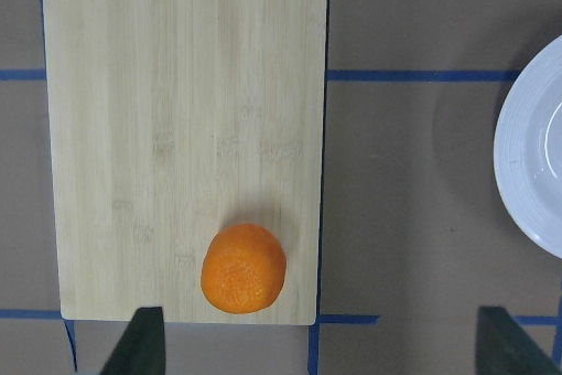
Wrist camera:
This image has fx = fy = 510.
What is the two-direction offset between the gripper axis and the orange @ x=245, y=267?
left by 37 millimeters, down by 72 millimeters
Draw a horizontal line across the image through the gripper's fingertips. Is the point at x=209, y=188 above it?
yes
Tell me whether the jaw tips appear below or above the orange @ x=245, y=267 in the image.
below
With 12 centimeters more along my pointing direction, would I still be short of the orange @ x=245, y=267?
yes
